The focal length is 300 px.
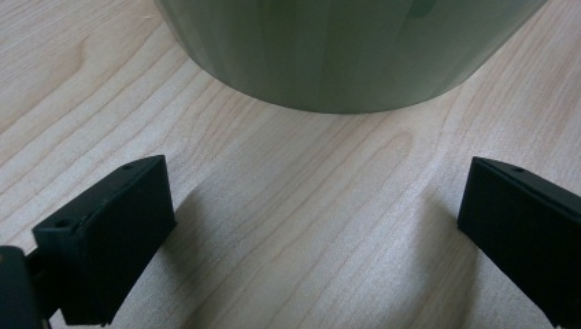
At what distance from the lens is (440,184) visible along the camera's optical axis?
10.2cm

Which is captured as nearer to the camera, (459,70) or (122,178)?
(122,178)

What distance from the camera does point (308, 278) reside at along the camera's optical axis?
9.0cm

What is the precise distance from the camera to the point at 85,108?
0.114 m

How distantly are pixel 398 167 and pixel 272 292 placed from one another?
59 millimetres

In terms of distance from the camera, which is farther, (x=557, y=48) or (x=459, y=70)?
(x=557, y=48)

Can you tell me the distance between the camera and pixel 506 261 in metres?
0.071

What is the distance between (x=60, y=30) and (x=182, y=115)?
0.076 m

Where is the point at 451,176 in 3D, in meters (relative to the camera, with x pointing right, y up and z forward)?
(0.056, -0.004, 0.103)

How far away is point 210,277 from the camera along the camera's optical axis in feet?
0.294

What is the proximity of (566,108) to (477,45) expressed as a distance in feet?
0.192

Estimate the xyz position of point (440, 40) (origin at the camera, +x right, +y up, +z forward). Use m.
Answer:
(0.041, 0.034, 0.080)

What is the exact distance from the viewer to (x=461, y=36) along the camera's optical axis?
0.080m

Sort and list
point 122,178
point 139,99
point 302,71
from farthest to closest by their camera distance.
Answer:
1. point 139,99
2. point 302,71
3. point 122,178

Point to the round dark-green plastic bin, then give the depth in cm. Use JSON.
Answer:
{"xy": [343, 47], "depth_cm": 8.1}

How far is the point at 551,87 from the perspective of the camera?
11.9 centimetres

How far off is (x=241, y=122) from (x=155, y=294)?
0.063 metres

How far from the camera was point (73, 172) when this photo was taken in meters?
0.104
